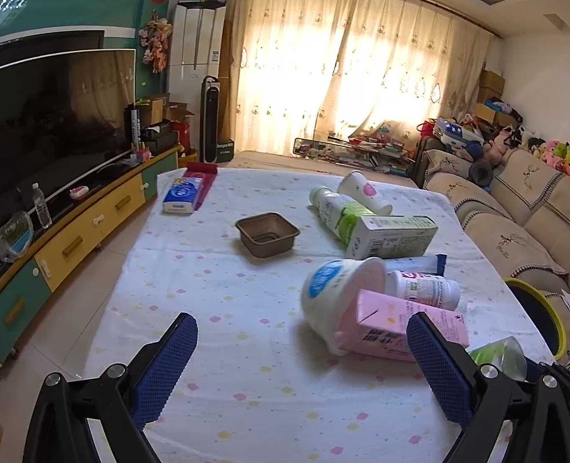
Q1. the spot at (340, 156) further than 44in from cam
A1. yes

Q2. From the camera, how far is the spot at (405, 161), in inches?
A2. 95.2in

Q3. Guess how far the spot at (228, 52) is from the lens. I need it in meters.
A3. 2.295m

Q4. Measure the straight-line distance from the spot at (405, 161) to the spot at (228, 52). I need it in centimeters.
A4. 223.7cm

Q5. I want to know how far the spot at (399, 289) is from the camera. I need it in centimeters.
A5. 23.9cm

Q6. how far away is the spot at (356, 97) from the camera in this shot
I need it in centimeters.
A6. 245.9cm

